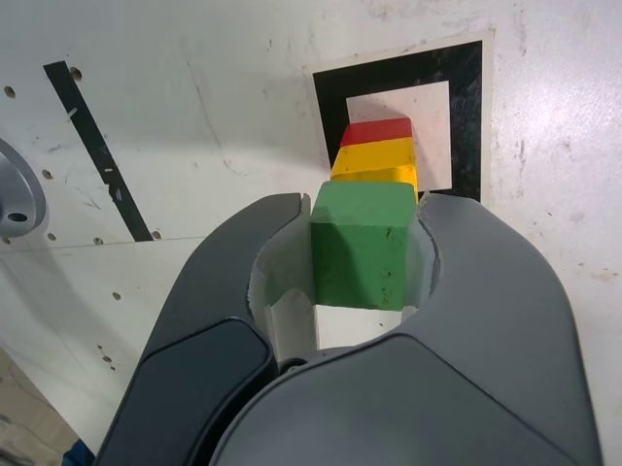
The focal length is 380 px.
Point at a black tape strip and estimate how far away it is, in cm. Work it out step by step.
Location: (59, 75)
Endpoints: (53, 63), (142, 241)
Apparent size = sqrt((142 - 53)^2 + (241 - 63)^2) = 199 px
Real size ≈ 15.0 cm
Distance = focal length * real size / apparent size = 380 * 15.0 / 199 = 28.6 cm
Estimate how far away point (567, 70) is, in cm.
20.7
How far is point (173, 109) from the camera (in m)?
0.266
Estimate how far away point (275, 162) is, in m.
0.272
